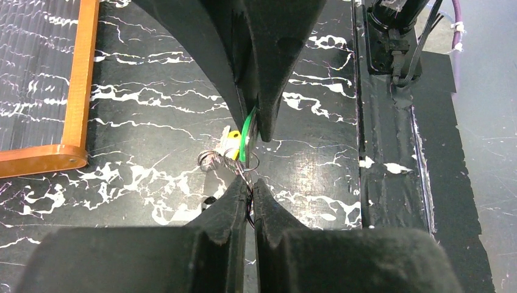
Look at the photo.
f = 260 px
**Question:** How far in the gripper's pointing direction does the yellow key near <231, 139> lie beyond the fingertips in m? A rough figure will do. Reply in plain English.
**Answer:** 0.12 m forward.

**Question:** Which way, and how far, should the hand shift sideways to be centered on the yellow key near <231, 139> in m? A rough figure will do. Reply in plain English.
**Answer:** It's 0.02 m to the left.

